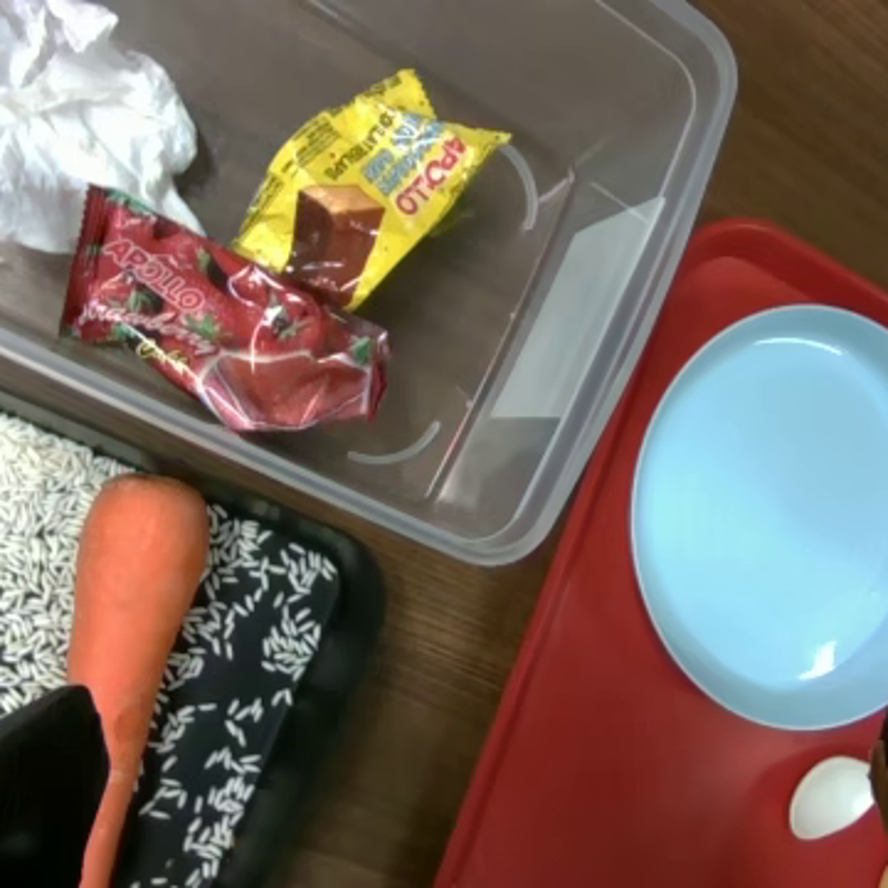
Is the arm lined up on the yellow wrapper seen at (373, 171), give or take 4 centimetres? Return a boolean.
False
How far must you still advance to be level with the yellow wrapper seen at (373, 171)? Round it.
Estimated 22 centimetres.
What's the forward offset of the white spoon seen at (832, 800) from the fingertips along the tool axis? Round it.
It's 18 centimetres.
The white spoon seen at (832, 800): left or right of the hand?
right
In the image from the wrist camera, what shift lines the gripper up on the tissue seen at (65, 109)? Round it.
Shift it 13 centimetres left and 6 centimetres up.
